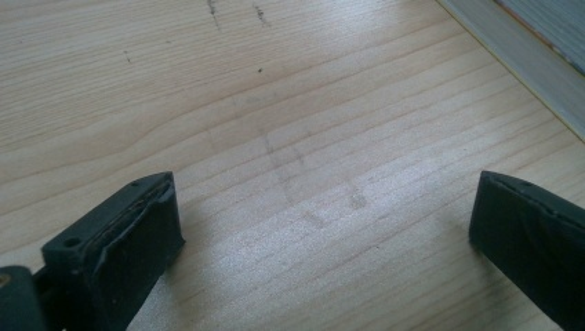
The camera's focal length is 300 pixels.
Taking the point at (432, 268) as the reference, the point at (275, 58) is farther away by 3.9 centimetres.
Taking the point at (460, 313) as the reference, the flat book at (524, 55) is farther away by 3.2 centimetres.
By my estimate, the point at (192, 164) is 10.9 centimetres from the camera.
Seen from the camera, the point at (254, 250) lies at a depth of 9.6 centimetres.
Straight-line distance, the flat book at (524, 55) to the point at (218, 283): 14.4 centimetres.
